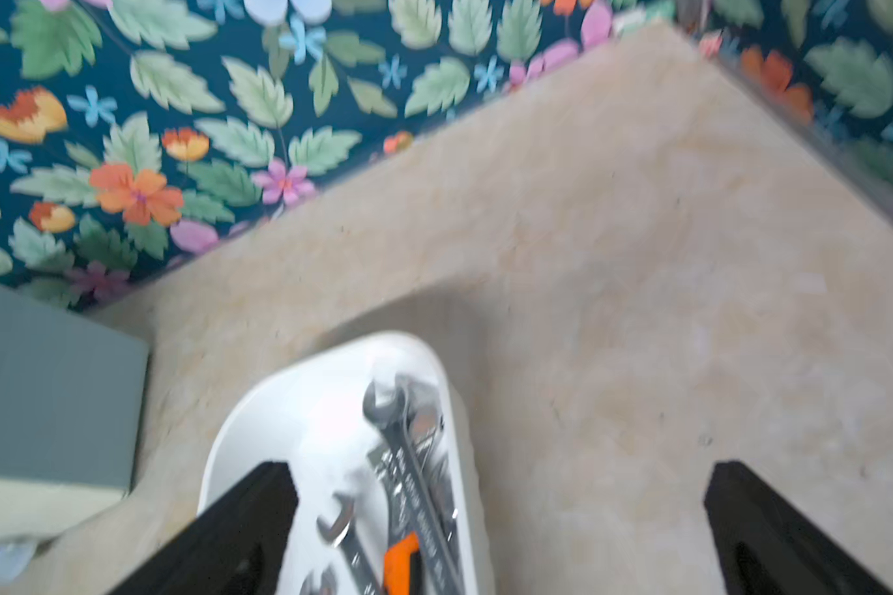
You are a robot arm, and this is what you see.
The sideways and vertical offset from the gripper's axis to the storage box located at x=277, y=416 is 14 cm to the left and 15 cm down.
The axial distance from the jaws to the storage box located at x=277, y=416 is 16 cm.
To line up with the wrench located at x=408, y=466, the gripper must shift left.
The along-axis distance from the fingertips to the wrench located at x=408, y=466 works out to 13 cm.
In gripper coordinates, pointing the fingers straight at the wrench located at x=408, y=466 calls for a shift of 5 cm to the left and 16 cm down.
